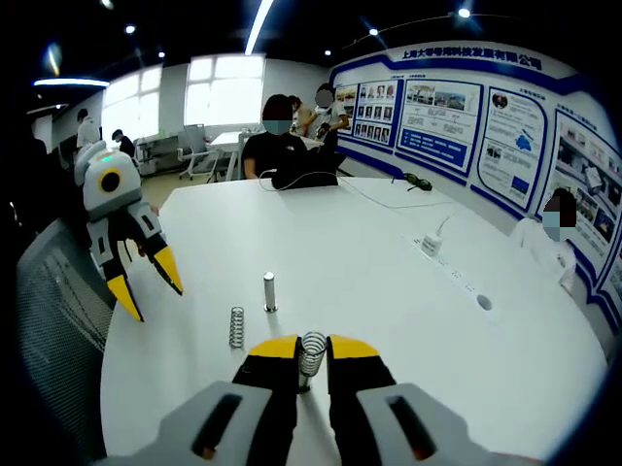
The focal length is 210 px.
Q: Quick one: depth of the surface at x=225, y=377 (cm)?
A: 15.7 centimeters
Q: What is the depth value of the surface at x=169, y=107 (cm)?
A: 280.3 centimeters
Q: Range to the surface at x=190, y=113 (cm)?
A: 311.7 centimeters
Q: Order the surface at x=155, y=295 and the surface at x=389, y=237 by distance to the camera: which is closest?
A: the surface at x=155, y=295
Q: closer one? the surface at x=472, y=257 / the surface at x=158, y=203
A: the surface at x=472, y=257
